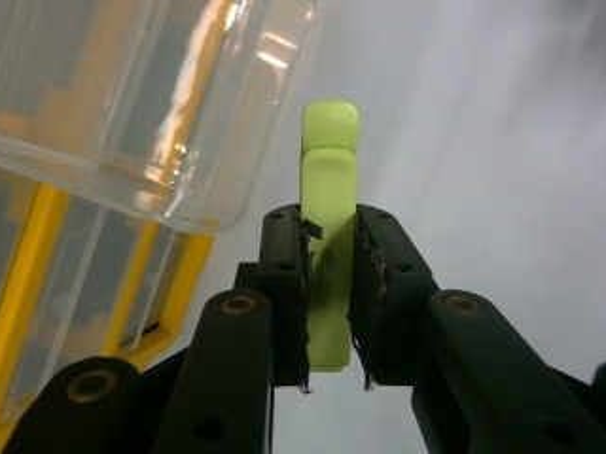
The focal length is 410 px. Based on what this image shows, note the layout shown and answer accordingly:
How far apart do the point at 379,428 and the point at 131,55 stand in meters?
0.345

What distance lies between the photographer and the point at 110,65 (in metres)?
0.198

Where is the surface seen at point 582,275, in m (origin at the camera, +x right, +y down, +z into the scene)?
(0.233, 0.040, 0.349)

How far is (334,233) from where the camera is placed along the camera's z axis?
88 mm

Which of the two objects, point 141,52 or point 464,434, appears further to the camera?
point 141,52

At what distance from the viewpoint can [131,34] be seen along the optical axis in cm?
20.0

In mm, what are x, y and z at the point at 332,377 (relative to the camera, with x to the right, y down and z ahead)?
(26, 135, 368)

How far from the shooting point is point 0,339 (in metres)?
0.171

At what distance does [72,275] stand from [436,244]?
282mm

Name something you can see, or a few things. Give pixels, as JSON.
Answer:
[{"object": "pulled-out clear drawer", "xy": [103, 104]}]

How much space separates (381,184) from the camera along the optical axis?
1.201ft

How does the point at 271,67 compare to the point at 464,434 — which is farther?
the point at 271,67

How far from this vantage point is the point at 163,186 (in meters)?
0.262

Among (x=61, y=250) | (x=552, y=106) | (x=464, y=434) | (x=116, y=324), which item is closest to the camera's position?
(x=464, y=434)

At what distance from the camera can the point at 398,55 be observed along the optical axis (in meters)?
0.366

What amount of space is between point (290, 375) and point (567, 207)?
1.165 feet

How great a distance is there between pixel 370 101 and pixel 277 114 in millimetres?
84

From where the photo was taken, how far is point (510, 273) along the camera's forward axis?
355mm
